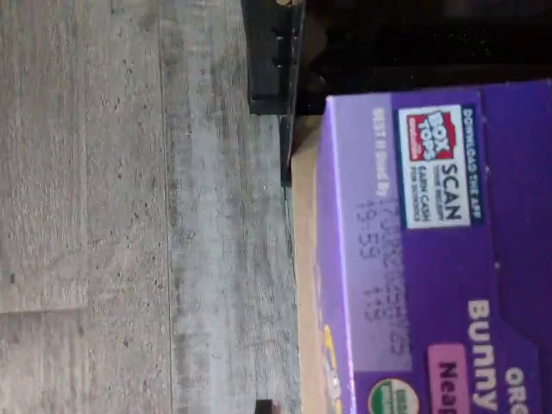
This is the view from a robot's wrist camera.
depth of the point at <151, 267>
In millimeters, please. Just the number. 374
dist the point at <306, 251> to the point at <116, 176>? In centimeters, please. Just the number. 16.4
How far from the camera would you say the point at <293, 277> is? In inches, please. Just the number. 14.8
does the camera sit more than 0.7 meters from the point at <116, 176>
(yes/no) no
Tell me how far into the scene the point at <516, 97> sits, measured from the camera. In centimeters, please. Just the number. 10.8
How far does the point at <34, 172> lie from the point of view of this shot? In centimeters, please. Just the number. 37.9
